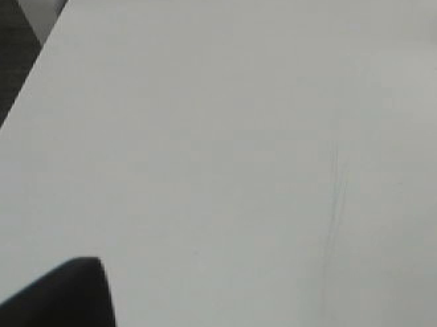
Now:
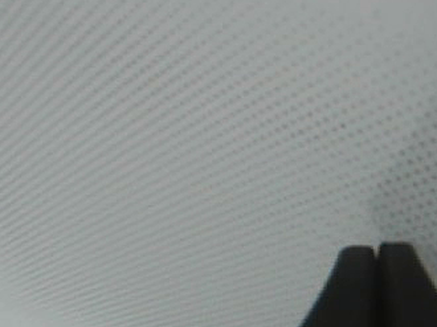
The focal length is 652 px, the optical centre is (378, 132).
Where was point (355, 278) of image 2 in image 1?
on the gripper
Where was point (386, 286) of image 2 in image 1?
on the gripper
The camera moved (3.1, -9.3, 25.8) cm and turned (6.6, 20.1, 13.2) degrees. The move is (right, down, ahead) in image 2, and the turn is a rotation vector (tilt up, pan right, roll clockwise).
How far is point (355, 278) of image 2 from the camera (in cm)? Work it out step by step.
In image 1: it moves with the camera, so can't triangulate
Depth by eye ≈ 10.2 cm
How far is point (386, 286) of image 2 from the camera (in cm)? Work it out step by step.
In image 1: it moves with the camera, so can't triangulate
Depth by eye ≈ 10.0 cm
